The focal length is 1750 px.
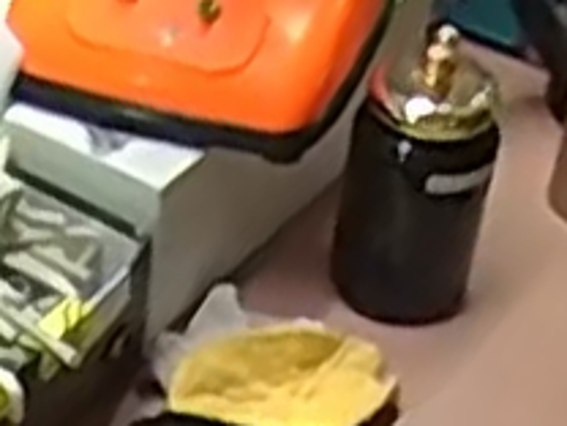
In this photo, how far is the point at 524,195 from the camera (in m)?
1.091

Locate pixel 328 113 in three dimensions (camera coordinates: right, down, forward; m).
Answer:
(0.023, -0.052, 0.934)

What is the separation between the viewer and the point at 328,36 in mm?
940

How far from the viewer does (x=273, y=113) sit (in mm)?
906

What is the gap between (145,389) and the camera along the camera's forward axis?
0.919m

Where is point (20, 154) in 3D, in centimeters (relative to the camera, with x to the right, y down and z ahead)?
(-13.7, -3.1, 90.9)

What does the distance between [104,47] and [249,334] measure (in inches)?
6.55

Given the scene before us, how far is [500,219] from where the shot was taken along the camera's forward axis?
3.553 ft

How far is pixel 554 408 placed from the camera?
37.81 inches

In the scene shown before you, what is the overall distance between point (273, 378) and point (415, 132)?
0.477ft

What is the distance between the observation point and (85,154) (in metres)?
0.902

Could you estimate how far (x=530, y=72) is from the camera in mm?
1189

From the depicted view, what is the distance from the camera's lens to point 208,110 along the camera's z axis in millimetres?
905

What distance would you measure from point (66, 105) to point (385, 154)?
16.8 centimetres

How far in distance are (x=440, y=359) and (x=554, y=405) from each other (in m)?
0.065

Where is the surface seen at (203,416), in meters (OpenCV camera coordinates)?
(-0.040, 0.102, 0.878)
